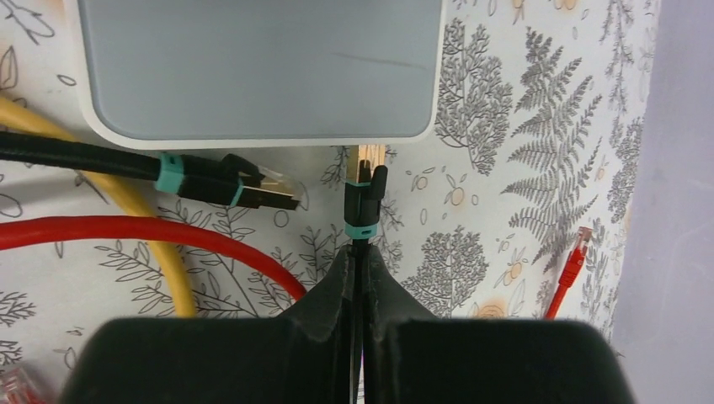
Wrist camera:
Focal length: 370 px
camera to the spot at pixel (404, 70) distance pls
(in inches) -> 4.7 in.
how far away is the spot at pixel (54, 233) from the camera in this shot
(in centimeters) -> 8.5 cm.
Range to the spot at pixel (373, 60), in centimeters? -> 11.5 cm.
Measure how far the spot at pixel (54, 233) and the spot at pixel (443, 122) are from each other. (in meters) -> 0.141 m.
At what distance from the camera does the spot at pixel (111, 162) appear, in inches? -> 3.7 in.
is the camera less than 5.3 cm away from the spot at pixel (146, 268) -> No.
